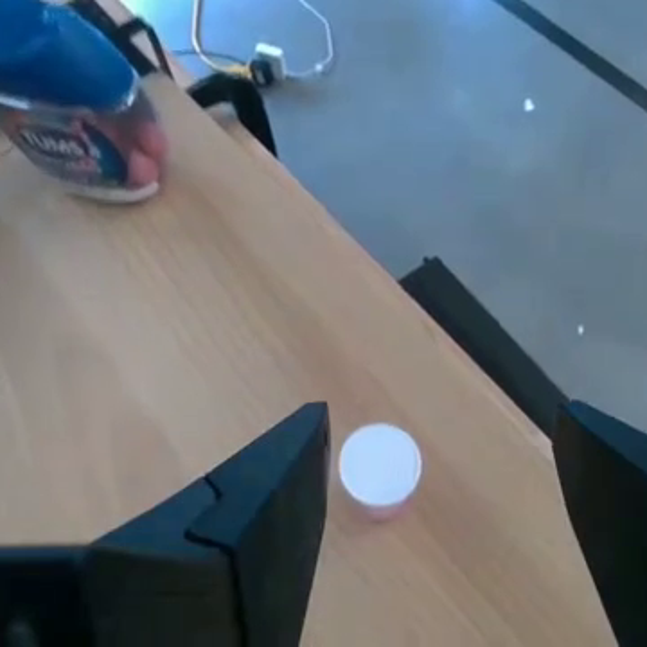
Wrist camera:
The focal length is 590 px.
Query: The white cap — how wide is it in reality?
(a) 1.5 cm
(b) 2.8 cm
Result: (b)
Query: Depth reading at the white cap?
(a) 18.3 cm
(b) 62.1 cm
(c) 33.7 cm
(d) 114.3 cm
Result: (a)
